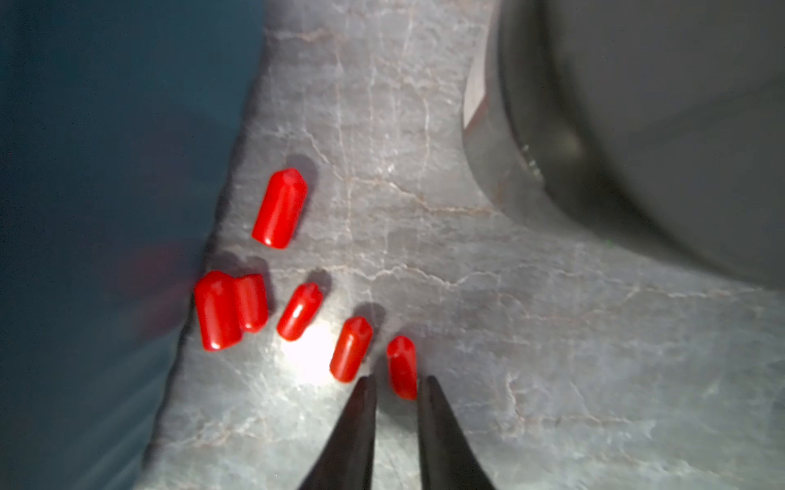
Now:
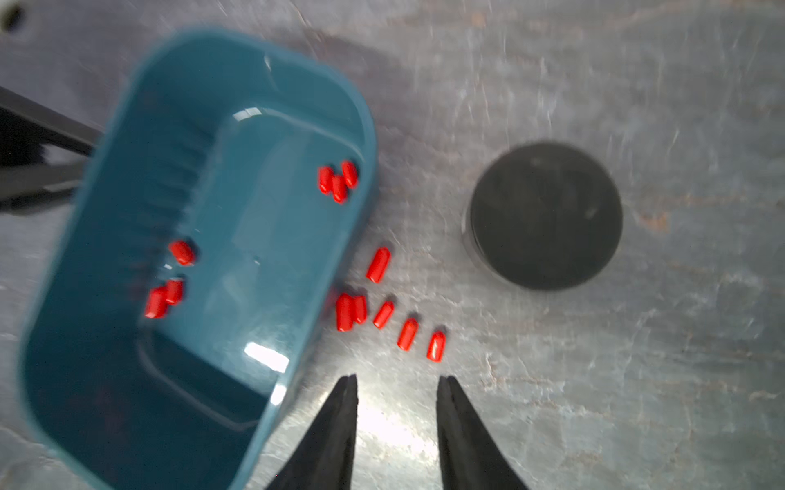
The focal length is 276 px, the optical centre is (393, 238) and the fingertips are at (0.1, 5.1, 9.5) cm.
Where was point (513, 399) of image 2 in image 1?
[555, 452]
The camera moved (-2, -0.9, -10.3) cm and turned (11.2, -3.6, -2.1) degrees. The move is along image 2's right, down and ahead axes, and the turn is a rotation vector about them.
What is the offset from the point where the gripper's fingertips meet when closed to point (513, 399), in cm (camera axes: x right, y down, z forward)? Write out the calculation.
In image 1: (555, 452)
Lens distortion: small
Without the rotation = (555, 452) rotated by (-11.2, 3.6, 2.1) degrees = (606, 578)
Shift in y = 578 − 399 = 179 px
Pixels from centre = 578 − 238 = 340 px
Depth = (focal length × move down − pixels from centre × move ahead) / shift = (276 × (-0.9) − 340 × (-10.3)) / 179 = (-248.4 − (-3502)) / 179 = 3253.6 / 179 = 18.2 cm
Right of the camera ≈ 7.9 cm
Down from the camera ≈ 9.9 cm
From the fingertips = (right, down, depth) − fingertips = (7.9, 9.9, 18.2) − (0.1, 5.1, 9.5) = (7.8, 4.8, 8.7) cm
Between the fingers? no
